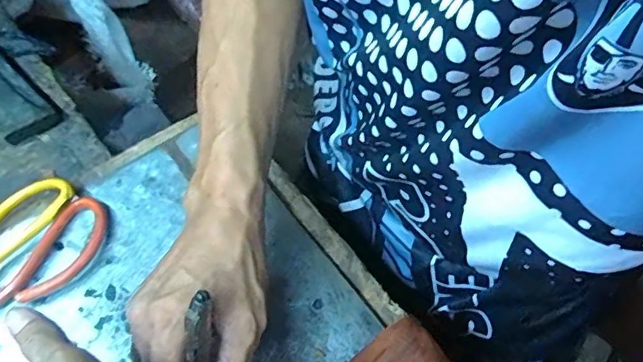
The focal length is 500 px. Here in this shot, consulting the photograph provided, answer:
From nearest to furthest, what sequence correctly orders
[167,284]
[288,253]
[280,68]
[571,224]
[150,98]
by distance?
[571,224], [167,284], [280,68], [288,253], [150,98]

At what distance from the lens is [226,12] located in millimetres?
351

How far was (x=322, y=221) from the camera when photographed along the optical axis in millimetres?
423

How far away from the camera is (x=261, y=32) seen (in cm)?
35.0

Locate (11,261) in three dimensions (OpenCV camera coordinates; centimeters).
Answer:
(-23.8, 6.3, 40.9)

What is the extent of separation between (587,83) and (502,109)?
51mm

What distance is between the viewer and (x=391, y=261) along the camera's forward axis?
46.7 cm

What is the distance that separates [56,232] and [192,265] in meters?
0.176

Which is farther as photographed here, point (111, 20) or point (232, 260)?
point (111, 20)

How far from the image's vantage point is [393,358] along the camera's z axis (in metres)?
0.350

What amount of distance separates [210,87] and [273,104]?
0.140ft

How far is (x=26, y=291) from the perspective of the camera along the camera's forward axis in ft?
1.270

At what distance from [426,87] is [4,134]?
0.447 meters

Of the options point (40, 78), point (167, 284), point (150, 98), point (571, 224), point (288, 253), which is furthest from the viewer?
point (150, 98)

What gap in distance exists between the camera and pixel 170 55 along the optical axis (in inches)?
74.66

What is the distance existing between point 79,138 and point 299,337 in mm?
311

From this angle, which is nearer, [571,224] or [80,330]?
[571,224]

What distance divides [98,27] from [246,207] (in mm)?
757

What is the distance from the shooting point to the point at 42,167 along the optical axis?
1.636 feet

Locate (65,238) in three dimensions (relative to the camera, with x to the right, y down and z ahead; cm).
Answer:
(-20.3, 4.6, 42.0)

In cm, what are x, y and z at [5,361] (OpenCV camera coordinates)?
(-22.3, 12.9, 37.3)

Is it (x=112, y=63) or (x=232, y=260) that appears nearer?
(x=232, y=260)

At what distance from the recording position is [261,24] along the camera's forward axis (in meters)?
0.350
